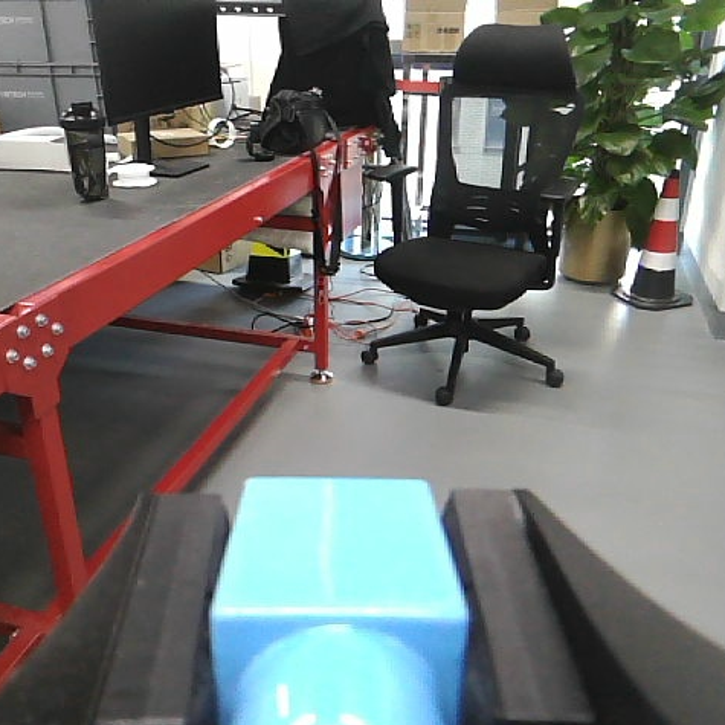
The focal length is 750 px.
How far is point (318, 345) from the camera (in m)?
2.392
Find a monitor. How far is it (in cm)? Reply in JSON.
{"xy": [157, 63], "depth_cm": 178.9}
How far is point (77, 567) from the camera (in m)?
1.238
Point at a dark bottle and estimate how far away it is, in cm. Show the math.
Position in the image: (86, 153)
Opposite edges: (77, 102), (98, 201)
Size in the image = sqrt((98 - 77)**2 + (201 - 102)**2) = 101 px
Real size ~ 19.7 cm
Distance = focal length * real size / size in the image = 750 * 19.7 / 101 = 146.3 cm
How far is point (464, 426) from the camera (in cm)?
215.9
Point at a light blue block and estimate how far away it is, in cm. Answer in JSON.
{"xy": [341, 557], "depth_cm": 9.1}
